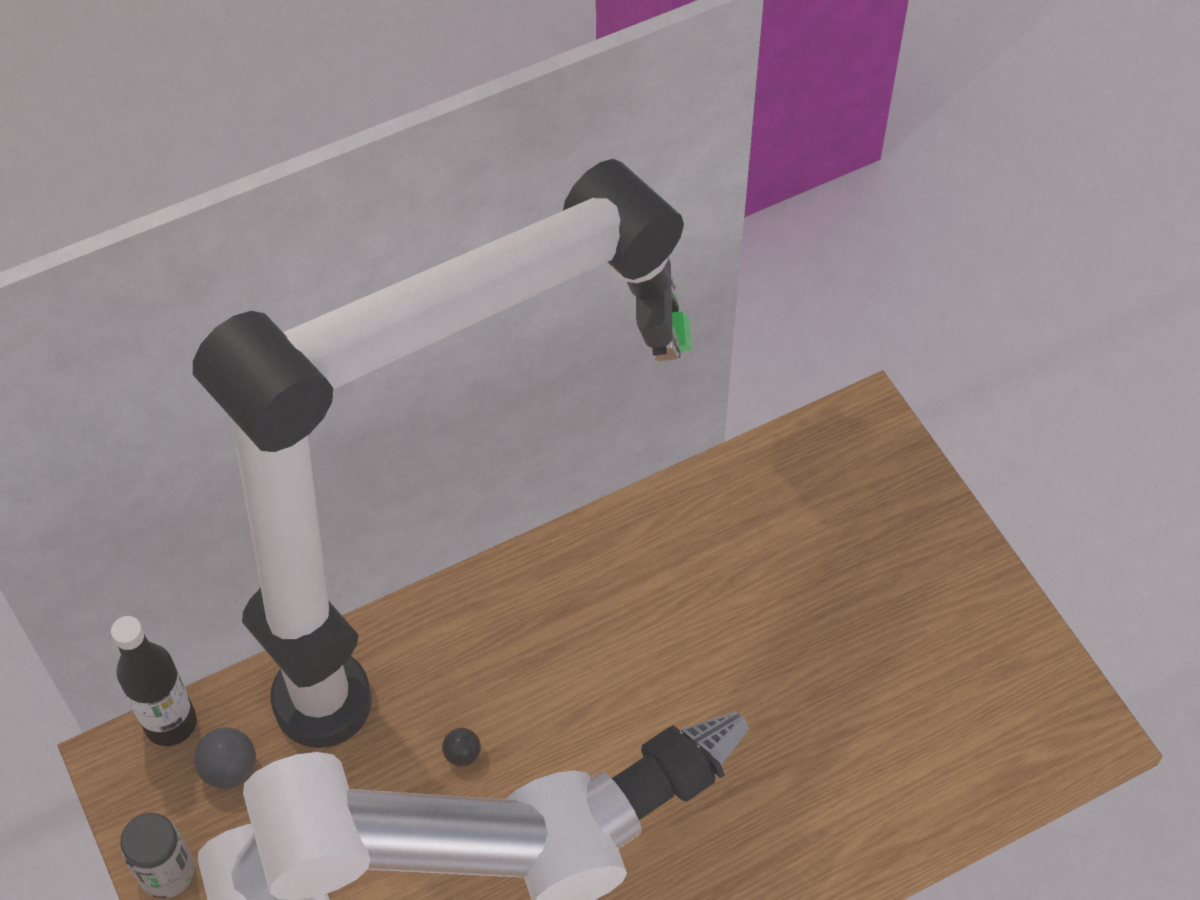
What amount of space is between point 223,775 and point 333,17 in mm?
2274

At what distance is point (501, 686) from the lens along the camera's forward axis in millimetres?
2206

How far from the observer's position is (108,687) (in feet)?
9.36

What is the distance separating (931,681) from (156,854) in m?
0.87

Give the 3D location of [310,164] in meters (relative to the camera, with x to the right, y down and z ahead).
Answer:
(-0.324, -0.319, 2.178)

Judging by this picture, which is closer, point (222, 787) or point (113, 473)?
point (222, 787)

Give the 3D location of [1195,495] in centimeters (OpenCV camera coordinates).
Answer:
(103.5, 7.9, 338.6)

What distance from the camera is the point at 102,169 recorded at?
3.79 m

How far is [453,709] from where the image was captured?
7.189ft

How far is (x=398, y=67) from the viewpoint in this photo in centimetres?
392.5

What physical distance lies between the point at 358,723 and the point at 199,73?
212.3cm

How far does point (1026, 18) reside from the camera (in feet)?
13.07

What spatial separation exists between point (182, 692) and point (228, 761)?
92mm

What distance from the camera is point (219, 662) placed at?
9.682ft

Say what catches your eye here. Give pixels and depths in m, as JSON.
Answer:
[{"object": "ball", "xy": [461, 747], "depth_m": 2.123}, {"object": "bottle", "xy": [152, 685], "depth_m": 2.049}]

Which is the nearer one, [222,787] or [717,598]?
[222,787]

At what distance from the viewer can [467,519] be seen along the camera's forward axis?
117.07 inches
